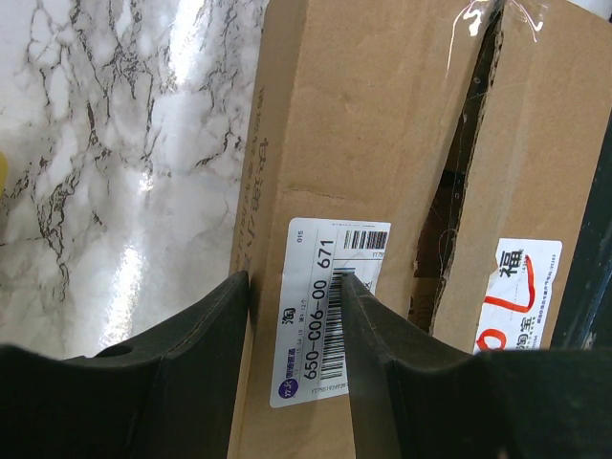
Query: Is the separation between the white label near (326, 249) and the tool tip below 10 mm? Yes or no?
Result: No.
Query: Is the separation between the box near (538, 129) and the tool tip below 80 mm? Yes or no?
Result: No.
